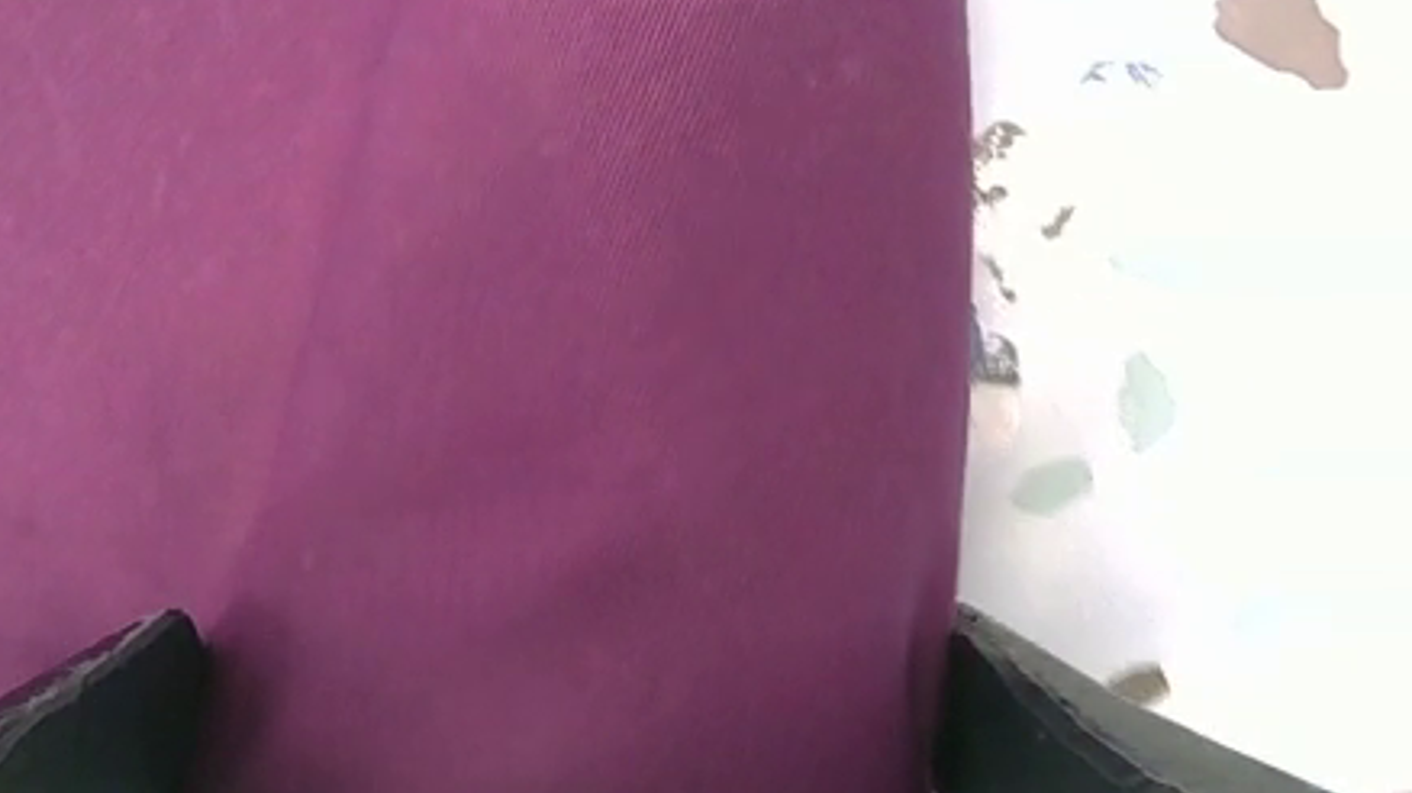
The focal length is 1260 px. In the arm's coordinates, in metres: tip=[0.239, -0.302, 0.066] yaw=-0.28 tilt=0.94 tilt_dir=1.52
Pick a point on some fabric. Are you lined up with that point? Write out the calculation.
Fabric: at (298, 143)
Going straight down, the gripper lands at: (560, 633)
Gap right in the picture ~ -0.032 m
Gap up in the picture ~ 0.060 m
Picture right, in the arm's axes = (cos(yaw), sin(yaw)) = (cos(-0.28), sin(-0.28)) = (0.961, -0.276)
Picture up, in the arm's axes = (-sin(yaw), cos(yaw)) = (0.276, 0.961)
Move = gap right * picture right + gap up * picture up = -0.032 * (0.961, -0.276) + 0.060 * (0.276, 0.961) = (-0.014, 0.066) m
Target = tip + move = (0.239, -0.302) + (-0.014, 0.066) = (0.225, -0.236) m
Distance to move = sqrt((-0.014)**2 + 0.066**2) = 0.067 m
Lined up (within 0.02 m)? 0.067 >= 0.02, so no
